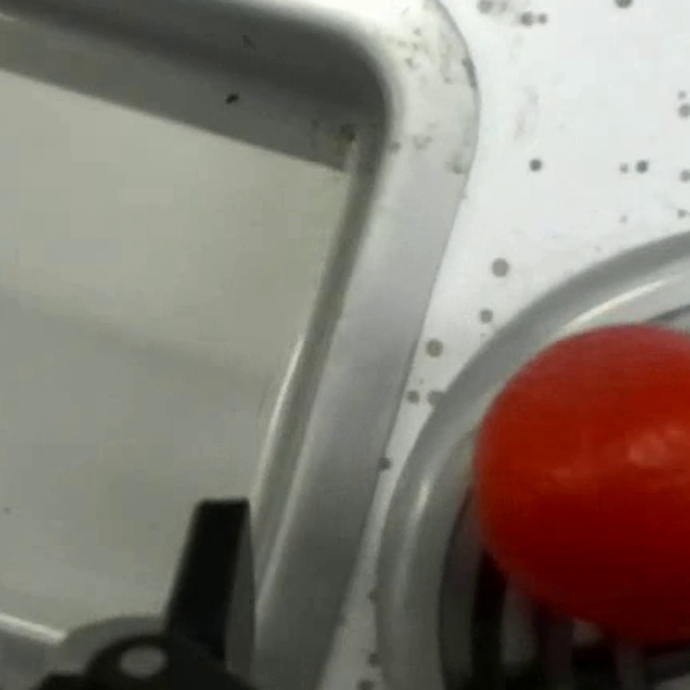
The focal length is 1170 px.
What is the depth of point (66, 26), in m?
0.271
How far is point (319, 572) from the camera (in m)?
0.213
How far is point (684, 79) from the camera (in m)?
0.203
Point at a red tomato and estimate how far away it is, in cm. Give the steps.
Location: (629, 458)
Edge pixels: (613, 326), (648, 641)
Span in the image = √((648 − 613)² + (641 − 326)²) = 317 px
True span ≈ 4.9 cm
Depth = focal length × true span ÷ span in the image = 1170 × 4.9 ÷ 317 = 18.1 cm
